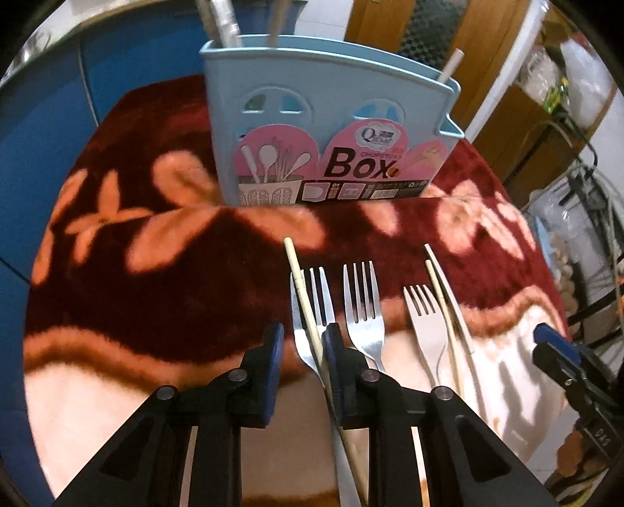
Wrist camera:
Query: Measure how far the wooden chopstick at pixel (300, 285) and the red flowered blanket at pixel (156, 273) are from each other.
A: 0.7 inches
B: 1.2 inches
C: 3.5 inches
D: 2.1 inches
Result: C
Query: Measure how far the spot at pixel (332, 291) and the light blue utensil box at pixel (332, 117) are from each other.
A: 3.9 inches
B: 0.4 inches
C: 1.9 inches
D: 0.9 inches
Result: A
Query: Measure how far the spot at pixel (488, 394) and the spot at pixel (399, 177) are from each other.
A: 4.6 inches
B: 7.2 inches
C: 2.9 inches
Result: B
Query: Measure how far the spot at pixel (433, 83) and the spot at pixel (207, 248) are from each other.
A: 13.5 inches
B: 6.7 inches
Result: B
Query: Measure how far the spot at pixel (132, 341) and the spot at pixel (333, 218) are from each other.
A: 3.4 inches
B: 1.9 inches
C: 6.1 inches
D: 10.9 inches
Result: C
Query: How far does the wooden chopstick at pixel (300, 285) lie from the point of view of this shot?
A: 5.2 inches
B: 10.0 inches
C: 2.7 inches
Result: A
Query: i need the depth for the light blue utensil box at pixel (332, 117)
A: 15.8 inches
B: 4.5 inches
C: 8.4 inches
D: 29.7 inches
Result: B
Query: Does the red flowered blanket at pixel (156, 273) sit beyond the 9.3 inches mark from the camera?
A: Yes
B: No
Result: B
